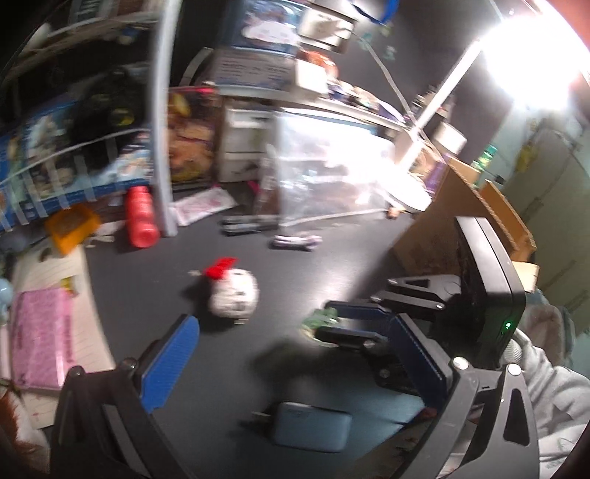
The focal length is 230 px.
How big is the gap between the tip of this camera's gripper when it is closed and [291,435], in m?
0.112

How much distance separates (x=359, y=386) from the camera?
0.208m

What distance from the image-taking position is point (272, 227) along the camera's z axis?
0.305m

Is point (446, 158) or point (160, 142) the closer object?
point (160, 142)

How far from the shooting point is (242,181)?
13.79 inches

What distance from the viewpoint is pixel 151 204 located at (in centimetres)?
25.4

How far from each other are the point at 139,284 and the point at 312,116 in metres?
0.311

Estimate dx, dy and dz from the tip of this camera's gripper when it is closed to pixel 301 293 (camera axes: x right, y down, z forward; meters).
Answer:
(0.009, 0.017, 0.131)

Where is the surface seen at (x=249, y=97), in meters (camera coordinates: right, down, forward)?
(-0.062, -0.214, 0.262)

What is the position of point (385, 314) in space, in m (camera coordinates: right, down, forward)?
(0.081, 0.058, 0.184)

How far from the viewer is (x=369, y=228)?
14.66 inches

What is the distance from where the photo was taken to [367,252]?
33.5 cm

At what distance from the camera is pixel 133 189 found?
244 mm

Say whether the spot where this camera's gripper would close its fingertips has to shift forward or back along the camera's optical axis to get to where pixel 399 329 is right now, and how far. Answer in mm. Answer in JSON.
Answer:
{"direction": "back", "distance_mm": 33}

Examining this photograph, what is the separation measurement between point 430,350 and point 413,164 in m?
0.619

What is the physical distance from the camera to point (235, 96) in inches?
9.75

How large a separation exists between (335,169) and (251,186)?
135 millimetres

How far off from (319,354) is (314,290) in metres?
0.079

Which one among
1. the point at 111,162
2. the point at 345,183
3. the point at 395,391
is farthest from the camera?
the point at 345,183

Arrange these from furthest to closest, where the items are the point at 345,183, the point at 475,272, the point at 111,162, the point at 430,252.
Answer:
the point at 345,183 > the point at 430,252 > the point at 111,162 > the point at 475,272

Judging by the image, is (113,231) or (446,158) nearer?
(113,231)

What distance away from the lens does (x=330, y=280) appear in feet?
0.934

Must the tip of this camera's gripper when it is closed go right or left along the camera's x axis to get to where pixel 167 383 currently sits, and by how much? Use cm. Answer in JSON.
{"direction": "left", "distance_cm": 5.1}

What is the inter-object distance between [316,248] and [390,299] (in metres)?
0.144

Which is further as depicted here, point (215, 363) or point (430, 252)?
point (430, 252)

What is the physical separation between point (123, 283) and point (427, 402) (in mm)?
281

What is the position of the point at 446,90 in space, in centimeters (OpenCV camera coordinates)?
(32.6, -33.9, 30.8)
